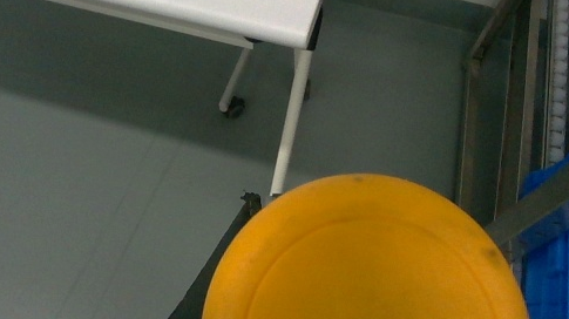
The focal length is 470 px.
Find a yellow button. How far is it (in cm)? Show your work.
Location: (361, 278)
Edge pixels: (214, 279), (513, 279)
Apparent size = 513 - 214 = 299 px
True size: about 4.2 cm
Distance = focal length * true size / apparent size = 470 * 4.2 / 299 = 6.6 cm
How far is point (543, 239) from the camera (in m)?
0.718
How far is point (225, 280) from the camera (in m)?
0.065
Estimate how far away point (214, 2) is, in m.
0.486
